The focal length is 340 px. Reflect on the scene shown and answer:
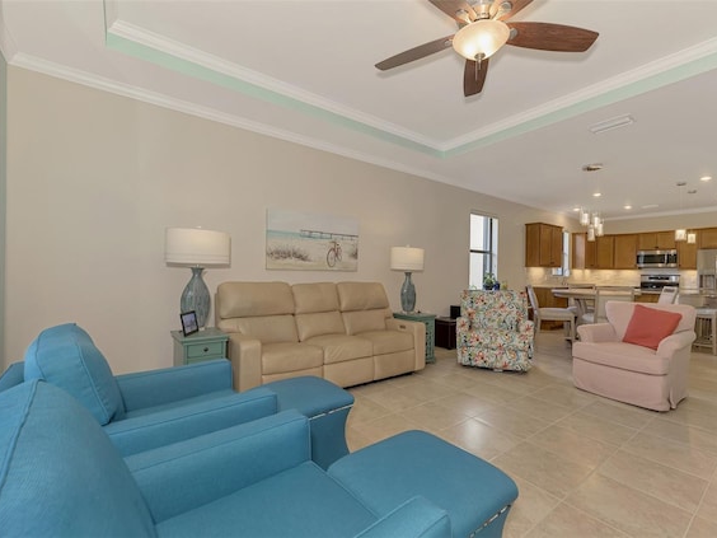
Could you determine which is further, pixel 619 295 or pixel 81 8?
pixel 619 295

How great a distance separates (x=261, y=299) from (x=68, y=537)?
2.87m

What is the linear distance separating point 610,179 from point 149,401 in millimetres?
6342

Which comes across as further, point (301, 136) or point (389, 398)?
point (301, 136)

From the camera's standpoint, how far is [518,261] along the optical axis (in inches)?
263

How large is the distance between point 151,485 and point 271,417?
386 millimetres

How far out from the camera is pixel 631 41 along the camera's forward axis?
2298mm

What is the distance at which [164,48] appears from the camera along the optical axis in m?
2.58

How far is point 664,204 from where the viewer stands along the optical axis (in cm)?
652

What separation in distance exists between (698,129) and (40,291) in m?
6.05

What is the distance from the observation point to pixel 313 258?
3947 mm

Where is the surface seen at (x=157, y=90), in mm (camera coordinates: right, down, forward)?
(-1730, -1537, 2982)

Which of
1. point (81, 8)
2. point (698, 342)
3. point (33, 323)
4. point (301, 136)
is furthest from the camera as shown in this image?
point (698, 342)

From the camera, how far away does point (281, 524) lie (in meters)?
0.96

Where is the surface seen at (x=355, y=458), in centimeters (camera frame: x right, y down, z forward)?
(-1, 73, 130)

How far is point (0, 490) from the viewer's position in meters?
0.48

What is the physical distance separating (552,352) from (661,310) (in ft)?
5.99

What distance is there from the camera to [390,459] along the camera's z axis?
1284 mm

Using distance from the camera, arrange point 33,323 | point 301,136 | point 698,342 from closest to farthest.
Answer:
point 33,323
point 301,136
point 698,342

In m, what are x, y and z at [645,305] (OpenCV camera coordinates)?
(2.89, 0.37, 3.24)

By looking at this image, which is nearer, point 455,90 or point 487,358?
point 455,90

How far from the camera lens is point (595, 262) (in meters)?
8.14

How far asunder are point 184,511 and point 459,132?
13.5 ft
